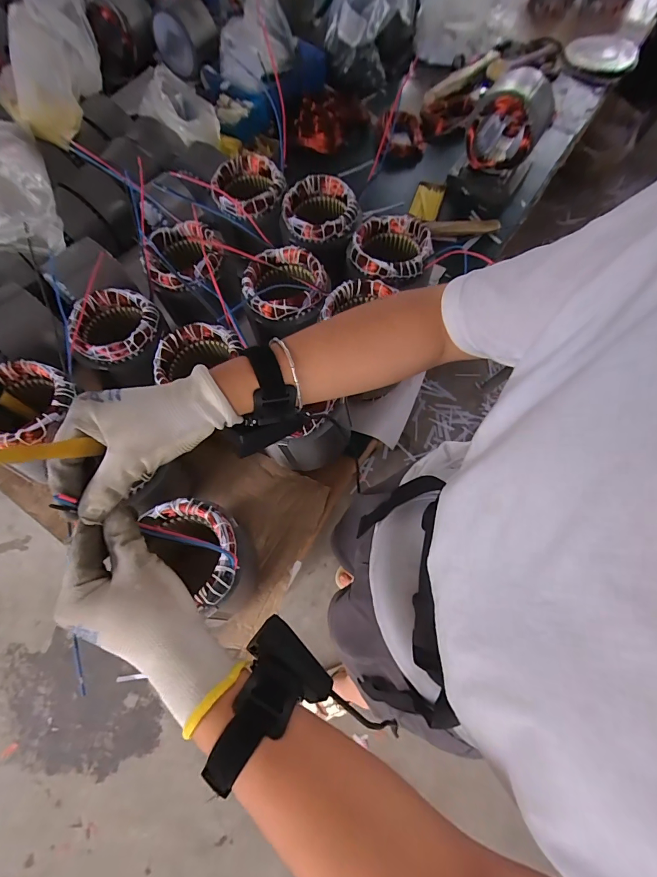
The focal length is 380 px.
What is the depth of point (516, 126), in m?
0.81
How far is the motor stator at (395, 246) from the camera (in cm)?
68.2
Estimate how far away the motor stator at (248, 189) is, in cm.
74.8
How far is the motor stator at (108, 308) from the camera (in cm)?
63.5
